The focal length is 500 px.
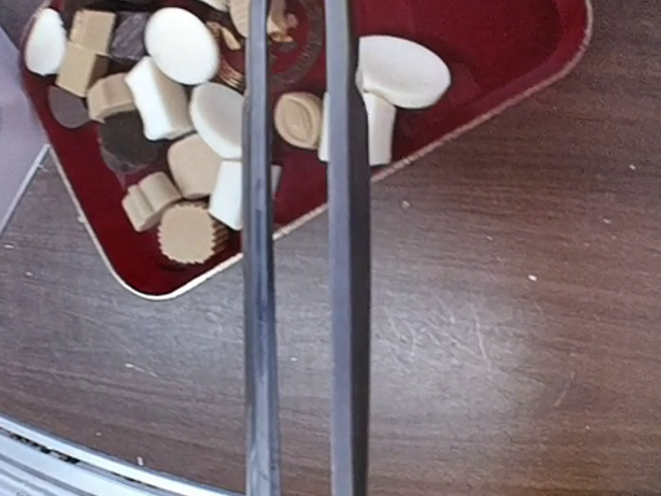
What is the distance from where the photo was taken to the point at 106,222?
0.23m

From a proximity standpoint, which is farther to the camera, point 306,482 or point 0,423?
point 0,423

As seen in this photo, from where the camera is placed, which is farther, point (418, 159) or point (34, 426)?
point (34, 426)

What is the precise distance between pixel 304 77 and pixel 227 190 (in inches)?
2.28

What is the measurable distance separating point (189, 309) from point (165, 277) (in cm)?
2.1

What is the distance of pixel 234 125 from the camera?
0.20m

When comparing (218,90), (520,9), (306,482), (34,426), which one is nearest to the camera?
(520,9)

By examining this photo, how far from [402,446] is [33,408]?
253 millimetres

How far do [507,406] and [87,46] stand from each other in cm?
25.3

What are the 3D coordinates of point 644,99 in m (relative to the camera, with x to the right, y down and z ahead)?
(0.129, -0.061, 0.172)

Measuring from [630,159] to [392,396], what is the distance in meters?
0.15

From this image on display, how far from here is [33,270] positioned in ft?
0.88

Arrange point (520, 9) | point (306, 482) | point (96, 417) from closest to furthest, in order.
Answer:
point (520, 9) → point (306, 482) → point (96, 417)

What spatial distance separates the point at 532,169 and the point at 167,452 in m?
0.25

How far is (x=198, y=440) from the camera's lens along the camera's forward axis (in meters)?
0.26

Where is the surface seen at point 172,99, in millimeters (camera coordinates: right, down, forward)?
(-67, -65, 202)

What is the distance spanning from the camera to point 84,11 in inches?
7.56

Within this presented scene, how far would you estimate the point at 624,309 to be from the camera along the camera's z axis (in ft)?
0.62

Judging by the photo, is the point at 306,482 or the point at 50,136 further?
the point at 306,482

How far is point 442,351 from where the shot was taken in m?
0.21

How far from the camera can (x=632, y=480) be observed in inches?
7.94

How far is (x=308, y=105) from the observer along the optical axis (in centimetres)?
19.0

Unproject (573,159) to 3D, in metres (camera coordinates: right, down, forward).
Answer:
(0.099, -0.036, 0.185)
